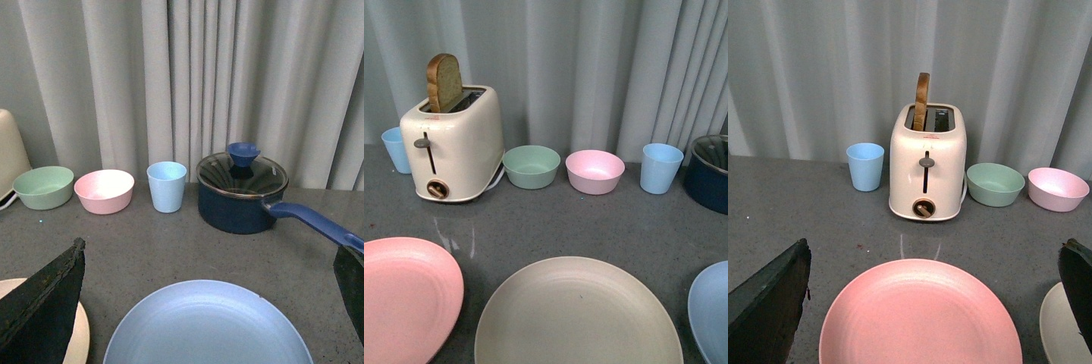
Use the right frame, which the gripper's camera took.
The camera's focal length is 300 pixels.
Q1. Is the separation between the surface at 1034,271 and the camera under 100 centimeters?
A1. yes

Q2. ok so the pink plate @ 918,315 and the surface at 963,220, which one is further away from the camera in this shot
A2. the surface at 963,220

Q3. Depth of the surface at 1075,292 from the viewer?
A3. 9.0 centimeters

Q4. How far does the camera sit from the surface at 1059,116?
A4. 63.6 centimeters

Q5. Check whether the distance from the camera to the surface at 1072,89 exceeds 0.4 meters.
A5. yes

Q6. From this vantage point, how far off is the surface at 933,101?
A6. 67.2 centimeters

